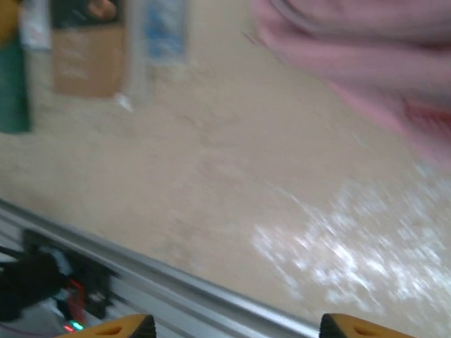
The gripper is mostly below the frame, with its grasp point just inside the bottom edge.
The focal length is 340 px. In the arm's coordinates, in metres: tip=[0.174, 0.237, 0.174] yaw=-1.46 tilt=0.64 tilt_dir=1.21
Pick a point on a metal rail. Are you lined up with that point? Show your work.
Metal rail: at (204, 296)
Going straight down, the gripper lands at: (376, 223)
Offset right in the picture: about -0.153 m
Offset up in the picture: about -0.090 m
Picture right, in the arm's axes = (cos(yaw), sin(yaw)) = (cos(-1.46), sin(-1.46)) = (0.111, -0.994)
Picture up, in the arm's axes = (-sin(yaw), cos(yaw)) = (0.994, 0.111)
Move = offset right * picture right + offset up * picture up = -0.153 * (0.111, -0.994) + (-0.090) * (0.994, 0.111) = (-0.106, 0.142) m
Target = tip + move = (0.174, 0.237) + (-0.106, 0.142) = (0.068, 0.379) m
Distance to move = sqrt((-0.106)^2 + 0.142^2) = 0.177 m
Lined up (within 0.02 m)? 0.177 >= 0.02, so no
